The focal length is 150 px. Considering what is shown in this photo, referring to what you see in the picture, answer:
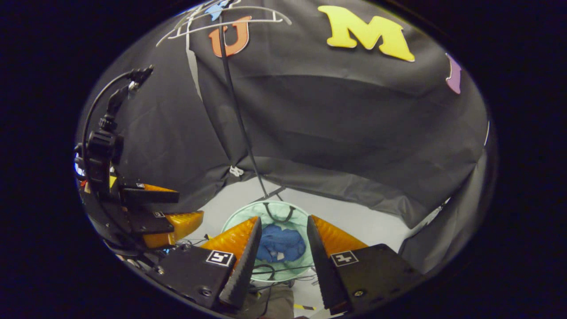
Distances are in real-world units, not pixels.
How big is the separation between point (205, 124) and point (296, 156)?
64.0 cm

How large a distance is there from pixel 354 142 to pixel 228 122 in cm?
71.4

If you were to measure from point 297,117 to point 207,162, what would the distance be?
2.833 feet

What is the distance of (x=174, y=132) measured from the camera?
763mm

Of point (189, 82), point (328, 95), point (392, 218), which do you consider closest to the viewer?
point (328, 95)

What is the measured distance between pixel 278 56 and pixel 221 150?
2.813ft

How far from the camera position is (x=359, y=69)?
0.35 metres

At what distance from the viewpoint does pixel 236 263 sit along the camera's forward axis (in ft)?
0.22

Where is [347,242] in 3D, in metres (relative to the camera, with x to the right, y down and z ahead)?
(0.049, 0.071, 0.088)

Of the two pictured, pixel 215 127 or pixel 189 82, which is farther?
pixel 215 127

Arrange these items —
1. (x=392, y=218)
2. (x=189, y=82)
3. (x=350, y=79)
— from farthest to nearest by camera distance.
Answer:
(x=392, y=218)
(x=189, y=82)
(x=350, y=79)

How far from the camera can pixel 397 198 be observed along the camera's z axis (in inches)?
28.78

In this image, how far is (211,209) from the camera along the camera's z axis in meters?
1.05

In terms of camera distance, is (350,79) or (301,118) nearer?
(350,79)

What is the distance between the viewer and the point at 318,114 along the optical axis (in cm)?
58.6

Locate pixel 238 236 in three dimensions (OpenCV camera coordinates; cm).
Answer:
(-4.0, 7.2, 10.3)

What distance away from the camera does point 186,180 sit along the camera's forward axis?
1032 millimetres

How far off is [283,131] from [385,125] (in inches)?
20.05

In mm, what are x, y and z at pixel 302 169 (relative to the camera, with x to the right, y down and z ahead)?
(118, 52, 954)

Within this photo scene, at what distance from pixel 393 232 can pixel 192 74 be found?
1.72 m

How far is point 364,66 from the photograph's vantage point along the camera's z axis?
1.101 feet

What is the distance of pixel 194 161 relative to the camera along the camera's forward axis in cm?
102.1

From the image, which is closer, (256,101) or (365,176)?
(256,101)
